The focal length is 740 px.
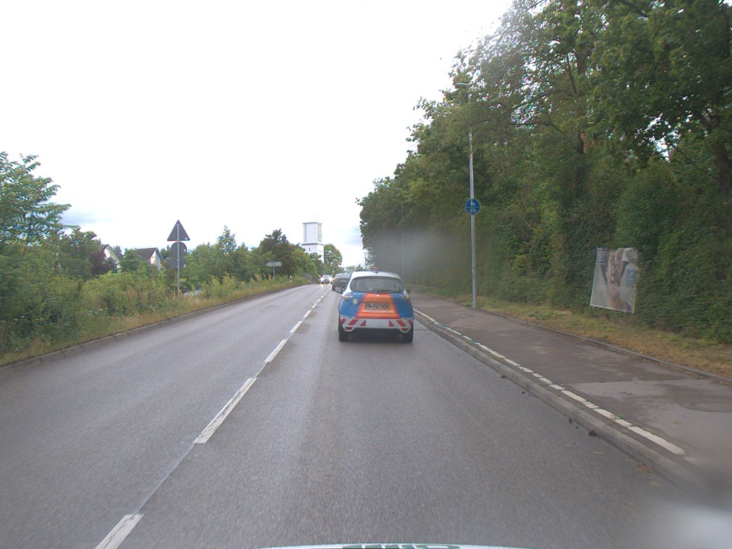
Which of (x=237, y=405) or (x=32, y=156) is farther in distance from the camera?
(x=32, y=156)

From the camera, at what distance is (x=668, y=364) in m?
11.5

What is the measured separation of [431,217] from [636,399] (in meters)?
42.6

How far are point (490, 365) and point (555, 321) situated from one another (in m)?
7.24

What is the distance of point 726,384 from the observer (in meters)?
9.37

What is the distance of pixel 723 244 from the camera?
14056 millimetres

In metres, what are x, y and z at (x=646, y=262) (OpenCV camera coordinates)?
(6.21, -0.26, 16.36)

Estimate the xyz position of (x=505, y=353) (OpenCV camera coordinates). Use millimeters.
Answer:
(2555, 1377, 13556)

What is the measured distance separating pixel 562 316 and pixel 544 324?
6.44 ft

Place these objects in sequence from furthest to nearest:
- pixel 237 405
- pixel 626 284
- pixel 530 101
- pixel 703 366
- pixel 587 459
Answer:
pixel 530 101
pixel 626 284
pixel 703 366
pixel 237 405
pixel 587 459

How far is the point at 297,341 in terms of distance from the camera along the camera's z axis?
16.4 meters

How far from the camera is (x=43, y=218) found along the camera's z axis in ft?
46.5

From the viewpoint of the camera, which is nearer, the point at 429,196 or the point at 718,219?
the point at 718,219

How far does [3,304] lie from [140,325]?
18.0 feet

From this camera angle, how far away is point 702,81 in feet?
41.4

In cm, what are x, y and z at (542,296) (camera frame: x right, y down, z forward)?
(600, 72, 2505)

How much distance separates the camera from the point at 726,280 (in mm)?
13385

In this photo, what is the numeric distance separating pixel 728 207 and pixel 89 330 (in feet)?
42.5

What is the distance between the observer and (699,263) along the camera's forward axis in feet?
46.4

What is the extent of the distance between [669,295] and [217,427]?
11.2 m

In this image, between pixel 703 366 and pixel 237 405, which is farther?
pixel 703 366

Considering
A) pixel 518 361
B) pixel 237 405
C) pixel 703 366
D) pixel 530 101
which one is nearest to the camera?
pixel 237 405

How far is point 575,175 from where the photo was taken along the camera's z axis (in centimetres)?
2239
